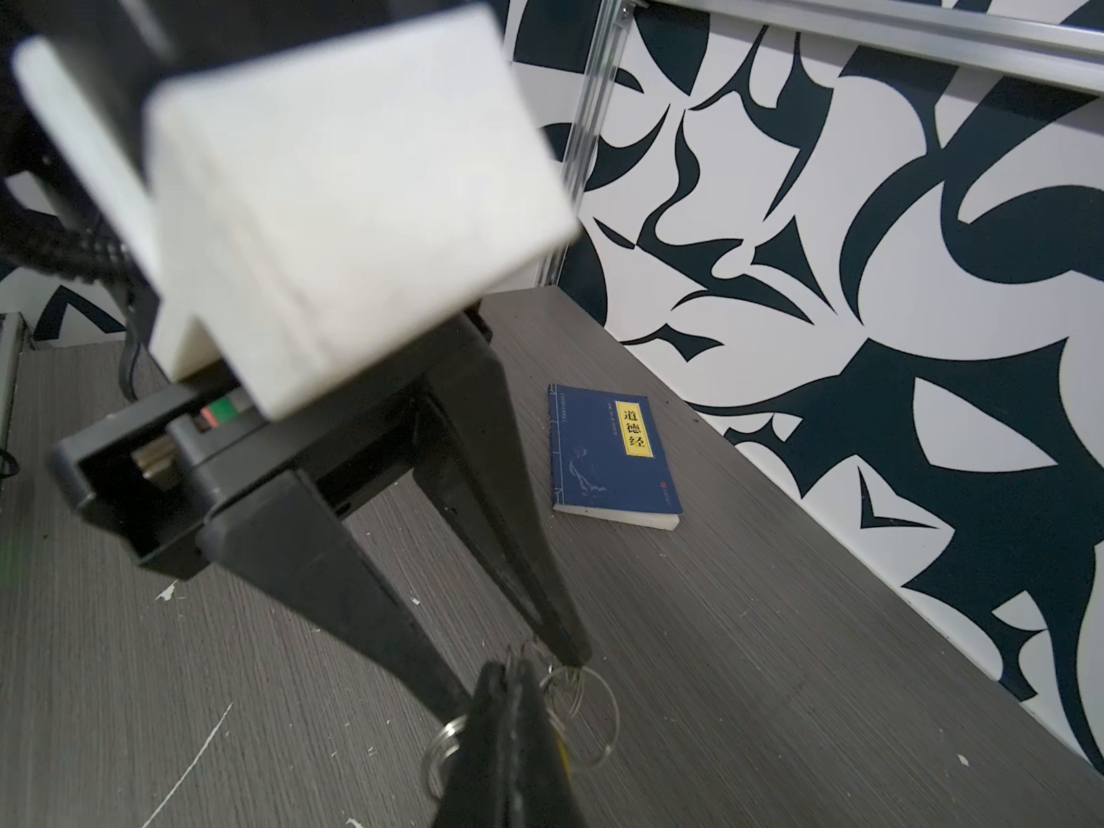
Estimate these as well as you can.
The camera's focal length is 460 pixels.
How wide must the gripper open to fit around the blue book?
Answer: 13.2 cm
